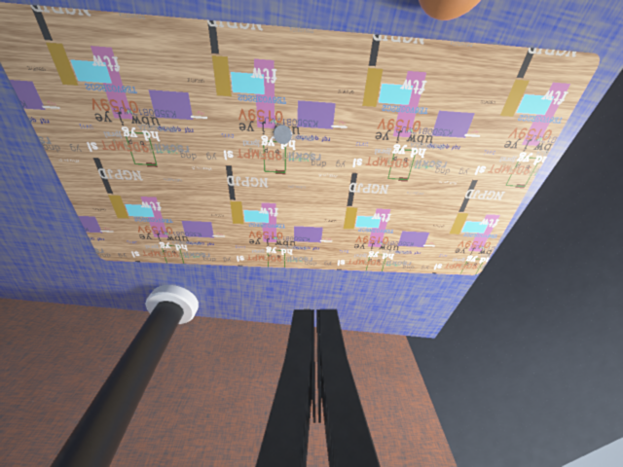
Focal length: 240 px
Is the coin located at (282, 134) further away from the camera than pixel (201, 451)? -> no
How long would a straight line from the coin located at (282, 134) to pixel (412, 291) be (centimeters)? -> 37.6 cm
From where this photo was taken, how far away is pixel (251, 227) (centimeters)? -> 39.0 cm
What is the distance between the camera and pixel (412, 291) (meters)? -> 0.475 m
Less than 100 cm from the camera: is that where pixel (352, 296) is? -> yes
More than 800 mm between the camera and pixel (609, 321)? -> yes
